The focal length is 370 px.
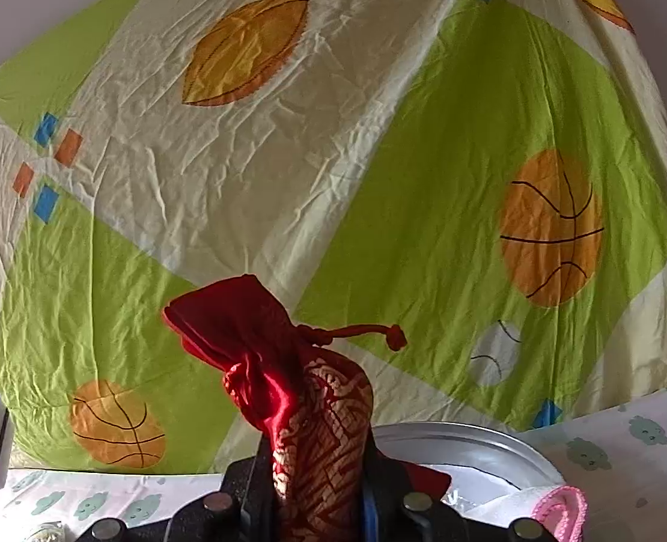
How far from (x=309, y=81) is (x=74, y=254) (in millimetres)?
314

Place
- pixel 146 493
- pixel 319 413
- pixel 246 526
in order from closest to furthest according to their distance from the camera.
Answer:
1. pixel 246 526
2. pixel 319 413
3. pixel 146 493

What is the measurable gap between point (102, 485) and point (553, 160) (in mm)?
692

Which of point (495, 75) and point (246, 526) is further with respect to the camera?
point (495, 75)

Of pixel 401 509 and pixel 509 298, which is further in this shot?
pixel 509 298

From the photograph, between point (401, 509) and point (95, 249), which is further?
point (95, 249)

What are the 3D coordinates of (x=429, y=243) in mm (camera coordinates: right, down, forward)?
(96, -30, 360)

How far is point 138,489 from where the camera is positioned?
36.8 cm

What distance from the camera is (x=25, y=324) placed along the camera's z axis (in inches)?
14.05

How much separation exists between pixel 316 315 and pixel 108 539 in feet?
1.033

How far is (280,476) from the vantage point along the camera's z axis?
8.0 cm

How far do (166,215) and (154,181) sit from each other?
1.60 inches

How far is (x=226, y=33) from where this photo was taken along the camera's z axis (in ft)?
1.071

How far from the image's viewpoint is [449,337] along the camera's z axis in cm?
36.5

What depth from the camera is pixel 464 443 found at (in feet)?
0.965

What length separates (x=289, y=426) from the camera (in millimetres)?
89

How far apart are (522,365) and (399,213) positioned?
21.0 cm

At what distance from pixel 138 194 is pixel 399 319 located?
300mm

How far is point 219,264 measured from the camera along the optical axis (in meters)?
0.347

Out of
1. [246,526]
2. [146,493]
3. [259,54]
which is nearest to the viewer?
[246,526]

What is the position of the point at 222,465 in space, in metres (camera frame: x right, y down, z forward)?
(-0.140, 0.242, 0.401)

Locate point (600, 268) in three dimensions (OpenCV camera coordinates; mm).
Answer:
(298, -18, 335)

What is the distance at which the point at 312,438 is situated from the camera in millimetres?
87
